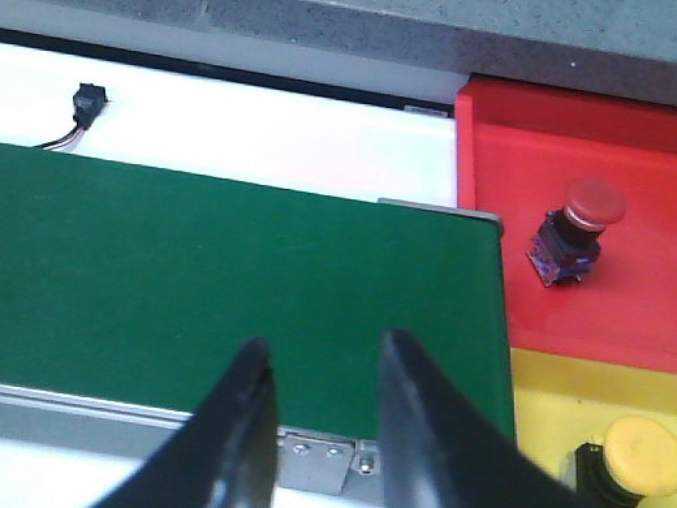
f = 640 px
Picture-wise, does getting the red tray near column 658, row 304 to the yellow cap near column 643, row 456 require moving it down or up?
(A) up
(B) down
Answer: B
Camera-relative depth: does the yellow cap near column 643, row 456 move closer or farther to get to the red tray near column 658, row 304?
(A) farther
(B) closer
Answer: A
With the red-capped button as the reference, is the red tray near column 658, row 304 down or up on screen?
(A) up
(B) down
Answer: B
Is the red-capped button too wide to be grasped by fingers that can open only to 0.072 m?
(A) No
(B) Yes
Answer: A
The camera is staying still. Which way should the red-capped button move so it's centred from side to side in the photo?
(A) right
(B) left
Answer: B
